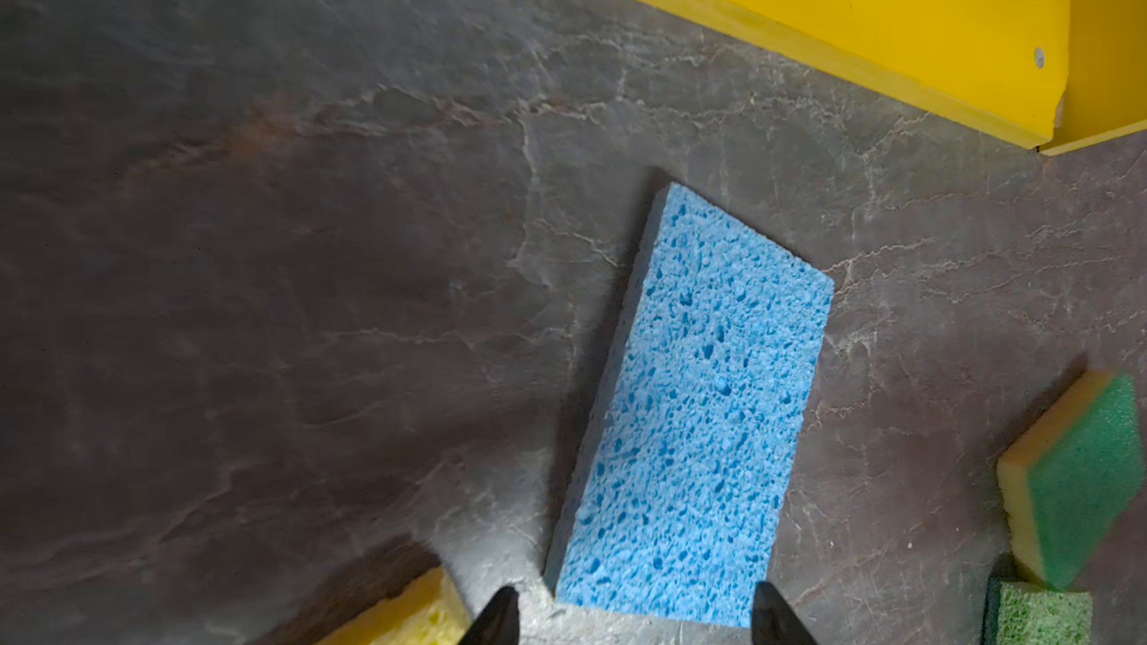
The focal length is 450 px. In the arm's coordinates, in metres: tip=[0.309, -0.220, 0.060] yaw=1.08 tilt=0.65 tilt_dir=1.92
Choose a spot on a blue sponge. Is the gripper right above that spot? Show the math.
Blue sponge: at (669, 518)
Where the gripper would land: (579, 542)
Error right in the image ≈ 0.029 m
Error up in the image ≈ 0.001 m
Image right, in the arm's axes = (cos(yaw), sin(yaw)) = (cos(1.08), sin(1.08)) = (0.471, 0.882)
Image up, in the arm's axes = (-sin(yaw), cos(yaw)) = (-0.882, 0.471)
Move = error right × image right + error up × image up = 0.029 × (0.471, 0.882) + 0.001 × (-0.882, 0.471) = (0.013, 0.026) m
Target = tip + move = (0.309, -0.220) + (0.013, 0.026) = (0.322, -0.194) m
Length of the move = √(0.013² + 0.026²) = 0.029 m
Lined up (within 0.02 m)? 0.029 ≥ 0.02, so no
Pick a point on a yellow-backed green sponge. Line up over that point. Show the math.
Yellow-backed green sponge: at (1073, 470)
Where the gripper would land: (579, 542)
Error right in the image ≈ 0.275 m
Error up in the image ≈ -0.011 m (as if seen from straight overhead; perspective puts the point's pixel above the landing spot)
Image right, in the arm's axes = (cos(yaw), sin(yaw)) = (cos(1.08), sin(1.08)) = (0.471, 0.882)
Image up, in the arm's axes = (-sin(yaw), cos(yaw)) = (-0.882, 0.471)
Move = error right × image right + error up × image up = 0.275 × (0.471, 0.882) + (-0.011) × (-0.882, 0.471) = (0.139, 0.237) m
Target = tip + move = (0.309, -0.220) + (0.139, 0.237) = (0.448, 0.017) m
Length of the move = √(0.139² + 0.237²) = 0.275 m
Lined up already (within 0.02 m)? 0.275 ≥ 0.02, so no
